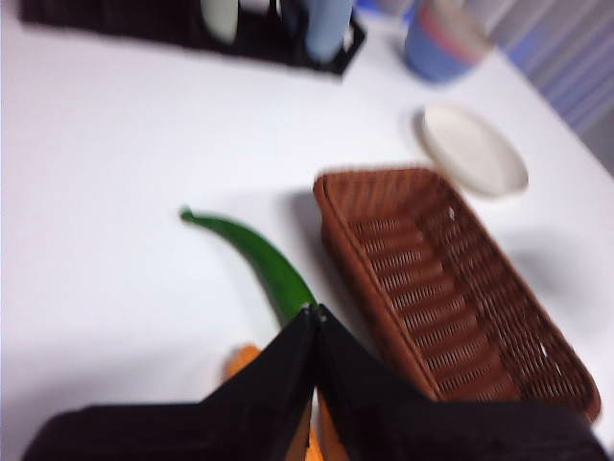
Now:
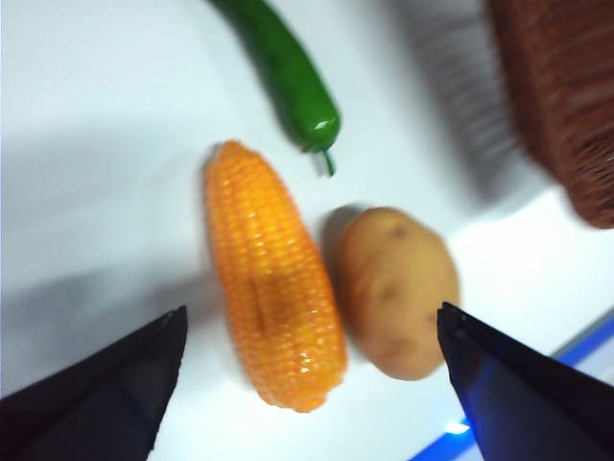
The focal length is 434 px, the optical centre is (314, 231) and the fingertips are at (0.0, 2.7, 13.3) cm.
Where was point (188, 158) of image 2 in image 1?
[213, 359]
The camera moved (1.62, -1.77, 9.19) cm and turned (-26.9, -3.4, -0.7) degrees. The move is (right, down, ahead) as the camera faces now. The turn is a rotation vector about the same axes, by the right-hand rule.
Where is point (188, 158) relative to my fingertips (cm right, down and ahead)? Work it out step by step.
Same point in image 1: (213, 359)
Lens distortion: small
With the camera's turn undone = (213, 359) rotated by (26.9, 3.4, 0.7) degrees = (242, 149)
Parallax in x = 242 - 188 = 54 px
Pixels from centre = 242 - 314 = -72 px
Depth = (focal length * move right - pixels from centre * move ahead) / parallax = (434 * 1.62 - (-72) * 9.19) / 54 = (703.08 - (-661.68)) / 54 = 1364.76 / 54 = 25.3 cm
Right of the camera = (x - centre x) * depth / focal length = (188 - 314) * 25.3 / 434 = -7.3 cm
Down from the camera = (y - centre y) * depth / focal length = (158 - 231) * 25.3 / 434 = -4.3 cm
Offset = (right, down, depth) - fingertips = (-7.3, -4.3, 25.3) - (0.0, 2.7, 13.3) = (-7.3, -7.0, 12.0) cm
Is that point where the fingertips would close? no
